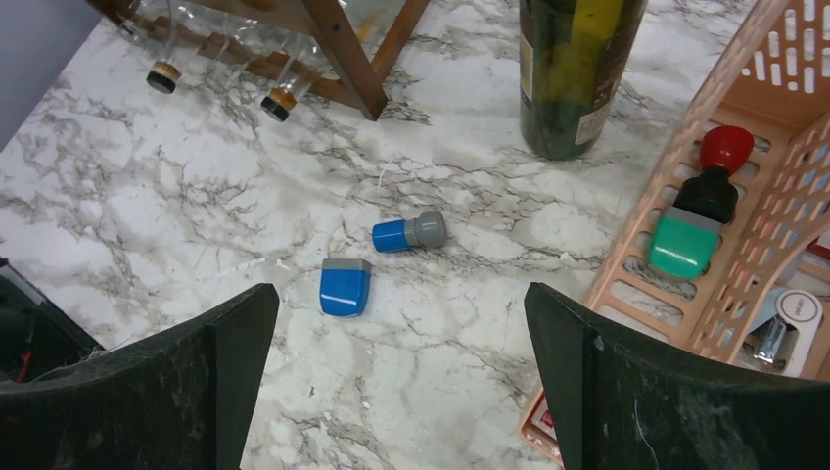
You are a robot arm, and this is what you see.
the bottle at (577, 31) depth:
24.3 cm.
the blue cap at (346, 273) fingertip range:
24.8 cm.
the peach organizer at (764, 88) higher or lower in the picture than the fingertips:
Higher.
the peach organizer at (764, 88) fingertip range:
35.3 cm.
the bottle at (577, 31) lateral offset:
9.8 cm to the right.
